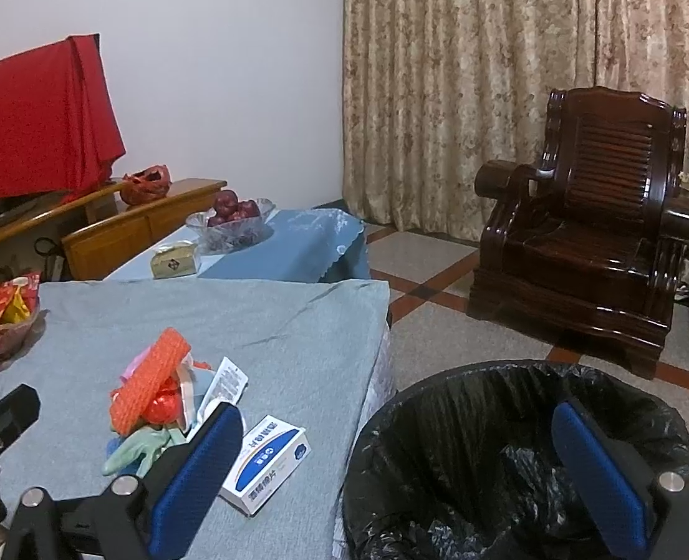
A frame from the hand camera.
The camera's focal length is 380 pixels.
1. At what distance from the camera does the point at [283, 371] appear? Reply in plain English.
From the lens, the point at [283, 371] is about 0.523 meters away.
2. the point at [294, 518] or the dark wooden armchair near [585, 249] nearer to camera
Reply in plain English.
Between the point at [294, 518] and the dark wooden armchair near [585, 249], the one more in the foreground is the point at [294, 518].
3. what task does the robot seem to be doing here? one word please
tidying
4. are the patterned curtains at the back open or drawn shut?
they're drawn shut.
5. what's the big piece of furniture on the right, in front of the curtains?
it's a dark, glossy wooden armchair.
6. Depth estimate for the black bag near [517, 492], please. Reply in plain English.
Relative to the camera, the black bag near [517, 492] sits at a depth of 0.392 meters.
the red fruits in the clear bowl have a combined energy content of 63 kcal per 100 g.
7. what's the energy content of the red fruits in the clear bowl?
63 kcal per 100 g
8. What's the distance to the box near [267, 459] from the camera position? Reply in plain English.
From the viewpoint of this photo, the box near [267, 459] is 0.337 meters away.
